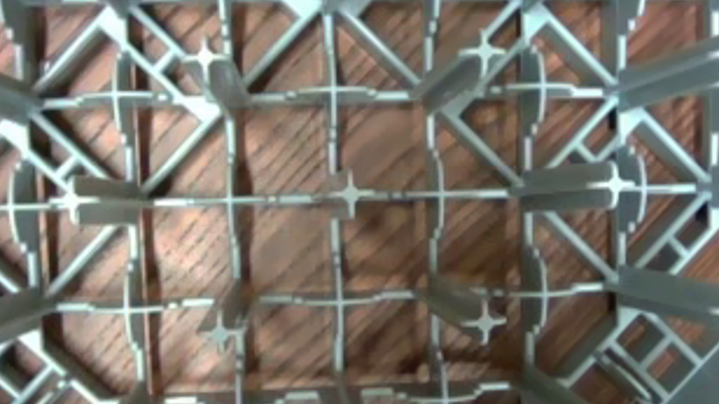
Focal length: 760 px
> How far away from the viewer does the grey rack at (304, 265) sit? Answer in a sentence.
From the lens, the grey rack at (304, 265) is about 297 mm away.
